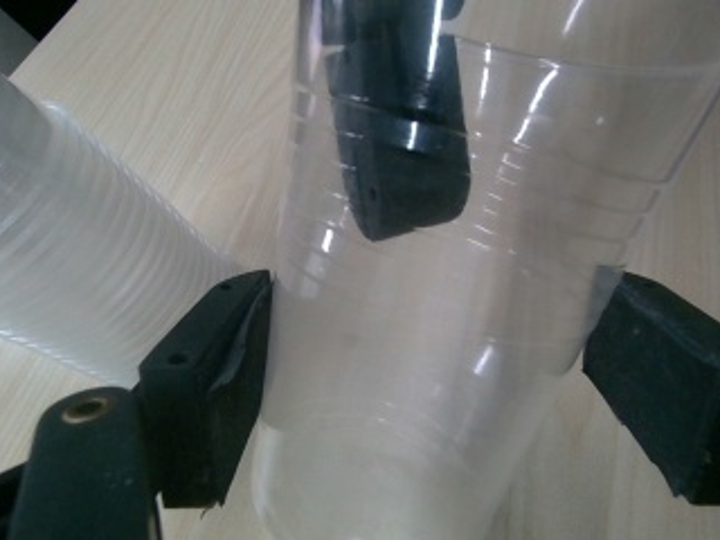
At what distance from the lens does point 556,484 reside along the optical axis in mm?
134

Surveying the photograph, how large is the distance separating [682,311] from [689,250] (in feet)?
0.315

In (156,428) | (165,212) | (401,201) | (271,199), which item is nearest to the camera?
(156,428)

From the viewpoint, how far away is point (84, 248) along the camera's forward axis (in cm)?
15.2

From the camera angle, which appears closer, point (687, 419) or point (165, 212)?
point (687, 419)

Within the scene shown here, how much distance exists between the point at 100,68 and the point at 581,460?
454mm

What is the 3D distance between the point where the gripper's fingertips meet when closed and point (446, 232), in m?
0.022

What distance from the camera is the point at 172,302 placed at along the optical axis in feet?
0.595

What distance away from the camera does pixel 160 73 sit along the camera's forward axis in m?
0.370

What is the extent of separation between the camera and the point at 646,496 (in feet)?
0.409

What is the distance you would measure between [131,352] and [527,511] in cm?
14.1

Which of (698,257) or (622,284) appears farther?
(698,257)

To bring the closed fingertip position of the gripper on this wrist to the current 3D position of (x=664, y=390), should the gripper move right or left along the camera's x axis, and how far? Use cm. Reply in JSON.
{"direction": "right", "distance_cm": 3.3}

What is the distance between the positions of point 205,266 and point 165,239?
2.5 cm

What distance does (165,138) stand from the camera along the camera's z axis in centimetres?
31.5

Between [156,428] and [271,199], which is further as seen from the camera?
[271,199]

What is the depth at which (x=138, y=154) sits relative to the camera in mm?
317

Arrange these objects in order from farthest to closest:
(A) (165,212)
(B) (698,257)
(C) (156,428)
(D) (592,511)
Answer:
1. (A) (165,212)
2. (B) (698,257)
3. (D) (592,511)
4. (C) (156,428)

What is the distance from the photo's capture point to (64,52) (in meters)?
0.473

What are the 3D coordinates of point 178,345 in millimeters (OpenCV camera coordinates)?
(-27, 11, 75)

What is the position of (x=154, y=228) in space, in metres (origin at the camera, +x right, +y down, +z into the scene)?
(-0.071, -0.014, 0.173)

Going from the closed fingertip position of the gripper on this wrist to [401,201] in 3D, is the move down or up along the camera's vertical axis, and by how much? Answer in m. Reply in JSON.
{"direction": "up", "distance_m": 0.022}

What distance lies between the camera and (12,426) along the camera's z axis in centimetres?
22.7

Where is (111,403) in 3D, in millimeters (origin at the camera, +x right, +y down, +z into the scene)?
(-33, 18, 67)

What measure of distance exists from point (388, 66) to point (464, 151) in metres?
0.023

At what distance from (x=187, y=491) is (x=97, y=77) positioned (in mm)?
429

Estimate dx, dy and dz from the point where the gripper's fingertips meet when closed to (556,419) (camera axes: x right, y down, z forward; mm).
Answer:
(44, 37, 30)
